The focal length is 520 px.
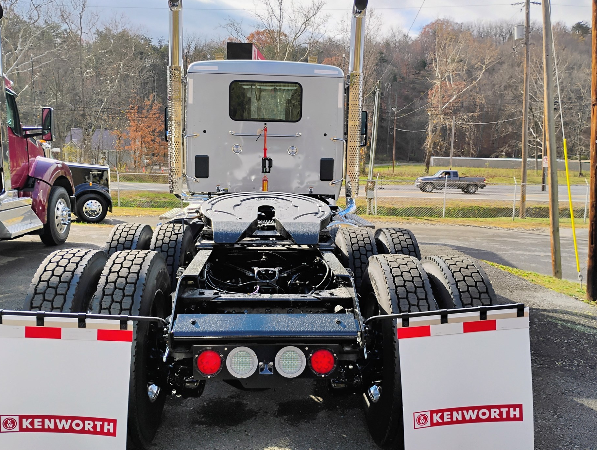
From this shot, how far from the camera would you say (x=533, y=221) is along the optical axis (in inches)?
726

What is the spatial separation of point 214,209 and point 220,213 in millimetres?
146

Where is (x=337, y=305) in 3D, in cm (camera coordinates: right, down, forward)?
(24, 49, 317)

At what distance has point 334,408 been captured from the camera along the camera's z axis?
3.73m

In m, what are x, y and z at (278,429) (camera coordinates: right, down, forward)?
(-0.13, 1.33, 3.40)

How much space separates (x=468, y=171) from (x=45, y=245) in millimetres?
47290

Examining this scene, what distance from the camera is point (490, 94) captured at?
237 feet

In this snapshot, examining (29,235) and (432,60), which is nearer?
(29,235)

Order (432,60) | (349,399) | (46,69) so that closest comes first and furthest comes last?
(349,399)
(46,69)
(432,60)

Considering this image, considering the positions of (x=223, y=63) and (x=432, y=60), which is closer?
(x=223, y=63)

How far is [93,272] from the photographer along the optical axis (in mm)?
3318

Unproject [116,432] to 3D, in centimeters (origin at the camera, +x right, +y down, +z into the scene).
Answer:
(-89, 101, 253)

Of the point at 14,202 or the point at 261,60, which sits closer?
the point at 261,60

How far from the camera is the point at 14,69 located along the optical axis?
98.0 ft

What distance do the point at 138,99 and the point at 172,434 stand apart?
4743 centimetres

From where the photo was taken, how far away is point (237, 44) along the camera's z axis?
692 cm

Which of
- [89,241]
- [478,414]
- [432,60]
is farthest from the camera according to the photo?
[432,60]

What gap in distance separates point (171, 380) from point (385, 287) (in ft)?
4.47

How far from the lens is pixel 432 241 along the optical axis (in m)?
12.4

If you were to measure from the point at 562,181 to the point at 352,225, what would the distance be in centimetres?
4185

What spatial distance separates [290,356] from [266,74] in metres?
4.43

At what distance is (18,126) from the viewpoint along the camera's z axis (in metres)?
8.69

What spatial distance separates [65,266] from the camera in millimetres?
3211
